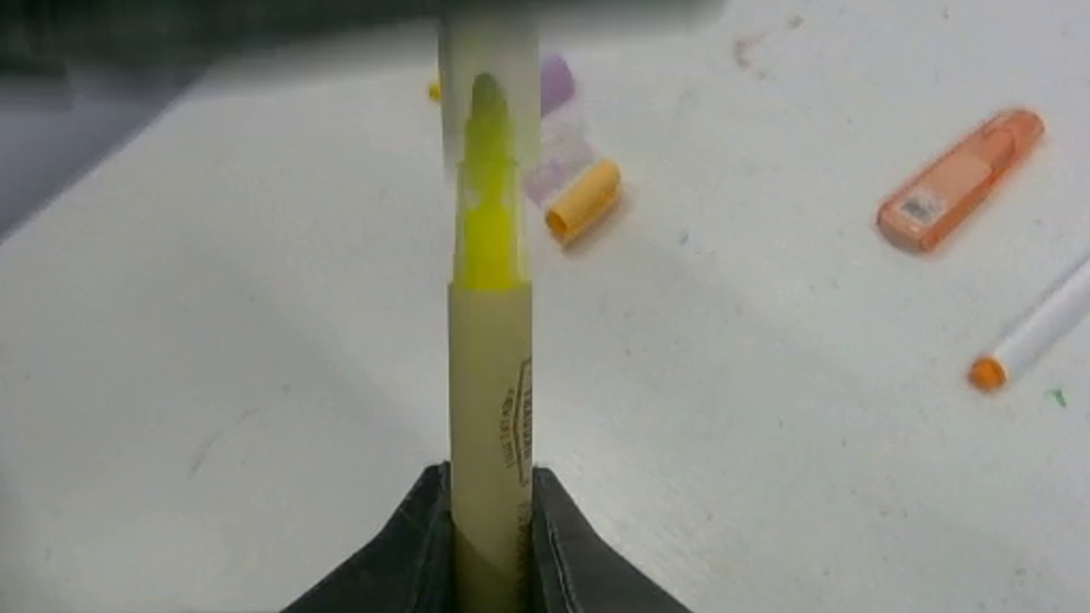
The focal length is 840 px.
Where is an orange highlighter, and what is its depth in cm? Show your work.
Pixel: (939, 199)
Opposite edges: (942, 155), (983, 199)
Size in the image = √((983 − 942)² + (199 − 155)²) = 60 px
Actual size ≈ 2.5 cm
Depth = focal length × actual size / size in the image = 840 × 2.5 / 60 = 35.0 cm
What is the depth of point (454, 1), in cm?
8.3
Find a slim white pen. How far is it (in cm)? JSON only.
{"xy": [1071, 297], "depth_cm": 31.7}
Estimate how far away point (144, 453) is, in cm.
41.0
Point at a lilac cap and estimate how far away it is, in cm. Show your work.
Pixel: (558, 84)
Opposite edges: (557, 54), (557, 107)
Size in the image = 107 − 54 = 53 px
Actual size ≈ 2.8 cm
Depth = focal length × actual size / size in the image = 840 × 2.8 / 53 = 44.4 cm
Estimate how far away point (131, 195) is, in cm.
52.6
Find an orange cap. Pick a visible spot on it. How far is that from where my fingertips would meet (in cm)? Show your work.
Where the fingertips would meet: pixel (490, 454), depth ≈ 14.9 cm
Orange cap: pixel (593, 195), depth ≈ 39.3 cm
Forward = object depth − fingertip depth = 39.3 − 14.9 = 24.4 cm
Right of the fingertips ≈ 4.6 cm
Down from the fingertips ≈ -9.1 cm
Total distance = √(forward² + right² + down²) = √(24.4² + 4.6² + (-9.1)²) = 26.4 cm
